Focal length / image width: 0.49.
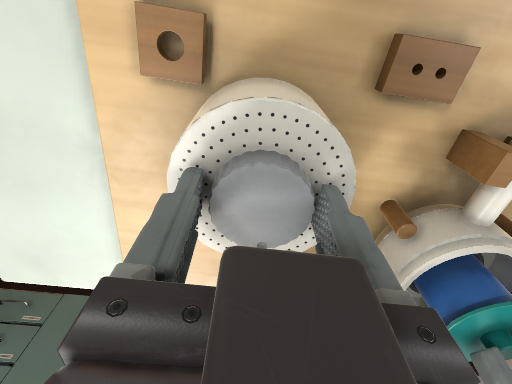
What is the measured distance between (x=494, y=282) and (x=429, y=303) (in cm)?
4.7

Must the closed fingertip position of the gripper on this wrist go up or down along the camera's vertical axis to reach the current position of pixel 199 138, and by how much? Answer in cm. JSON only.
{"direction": "up", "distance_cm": 3.1}

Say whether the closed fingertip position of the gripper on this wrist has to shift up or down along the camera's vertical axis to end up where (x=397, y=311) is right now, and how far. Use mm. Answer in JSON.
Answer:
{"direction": "down", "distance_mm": 31}

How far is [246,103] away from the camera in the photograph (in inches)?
5.11

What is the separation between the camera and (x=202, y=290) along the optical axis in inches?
2.75

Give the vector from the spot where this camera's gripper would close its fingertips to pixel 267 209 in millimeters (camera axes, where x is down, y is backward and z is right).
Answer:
(7, 13, 4)

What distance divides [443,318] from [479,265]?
5.2cm

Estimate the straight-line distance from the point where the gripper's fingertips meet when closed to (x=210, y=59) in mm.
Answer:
99

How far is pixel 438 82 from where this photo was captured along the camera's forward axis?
171 mm

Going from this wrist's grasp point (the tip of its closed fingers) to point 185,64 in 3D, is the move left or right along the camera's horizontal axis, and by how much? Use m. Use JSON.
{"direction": "left", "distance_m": 0.048}

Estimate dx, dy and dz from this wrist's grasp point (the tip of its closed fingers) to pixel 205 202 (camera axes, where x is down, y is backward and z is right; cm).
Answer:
(0.4, -0.3, -3.4)

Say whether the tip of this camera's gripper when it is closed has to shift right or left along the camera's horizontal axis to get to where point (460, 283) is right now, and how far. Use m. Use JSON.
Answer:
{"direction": "right", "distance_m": 0.150}

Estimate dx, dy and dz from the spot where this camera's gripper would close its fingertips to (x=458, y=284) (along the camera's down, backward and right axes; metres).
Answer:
(0.067, -0.037, 0.149)

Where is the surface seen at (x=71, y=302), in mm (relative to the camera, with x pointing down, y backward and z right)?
(636, -1504, -1063)

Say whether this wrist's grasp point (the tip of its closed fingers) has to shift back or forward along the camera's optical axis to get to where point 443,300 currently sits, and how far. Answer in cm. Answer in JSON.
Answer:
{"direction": "forward", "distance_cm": 4.0}

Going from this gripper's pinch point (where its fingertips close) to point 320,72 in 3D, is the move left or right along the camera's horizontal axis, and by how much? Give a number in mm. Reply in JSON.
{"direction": "right", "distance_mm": 42}

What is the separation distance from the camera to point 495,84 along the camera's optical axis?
0.604 feet

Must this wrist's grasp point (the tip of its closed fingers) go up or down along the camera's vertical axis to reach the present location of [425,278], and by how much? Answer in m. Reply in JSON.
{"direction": "down", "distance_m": 0.070}

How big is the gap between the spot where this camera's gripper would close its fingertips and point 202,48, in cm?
9.9

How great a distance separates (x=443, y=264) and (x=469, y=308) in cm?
3.7
